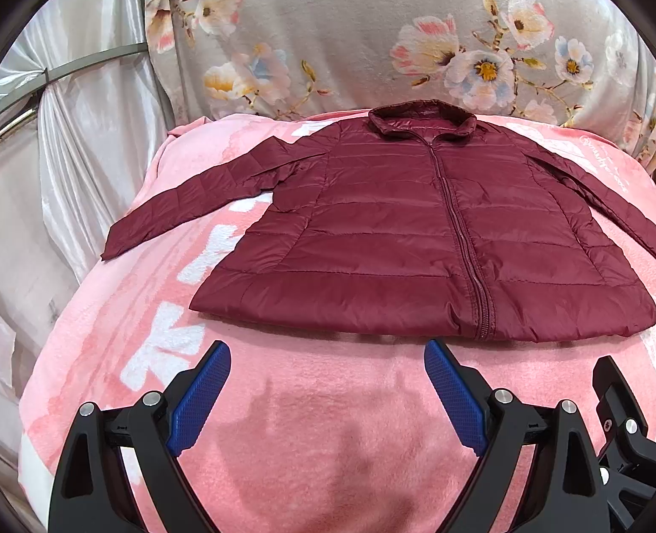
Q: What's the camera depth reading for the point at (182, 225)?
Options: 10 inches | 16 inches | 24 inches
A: 16 inches
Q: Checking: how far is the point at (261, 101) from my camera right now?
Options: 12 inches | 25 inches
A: 25 inches
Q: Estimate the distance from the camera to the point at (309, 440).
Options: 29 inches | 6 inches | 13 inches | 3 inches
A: 6 inches
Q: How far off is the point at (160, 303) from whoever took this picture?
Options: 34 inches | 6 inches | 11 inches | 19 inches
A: 11 inches
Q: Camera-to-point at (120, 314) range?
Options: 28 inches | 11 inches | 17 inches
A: 11 inches
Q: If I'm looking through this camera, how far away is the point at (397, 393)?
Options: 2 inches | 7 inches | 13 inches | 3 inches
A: 7 inches
